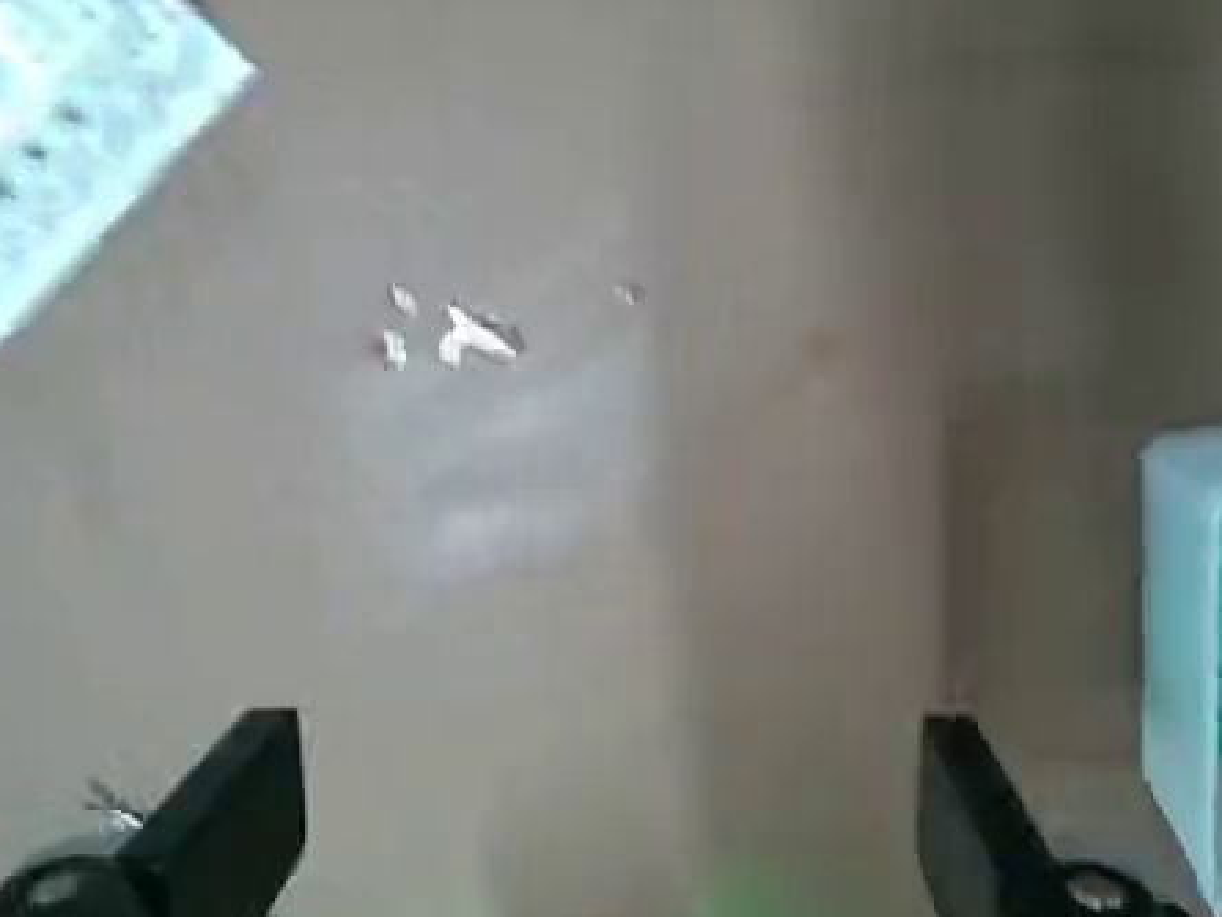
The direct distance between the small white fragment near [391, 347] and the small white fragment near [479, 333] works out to 2 in.
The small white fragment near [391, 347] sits 22 in from the camera.
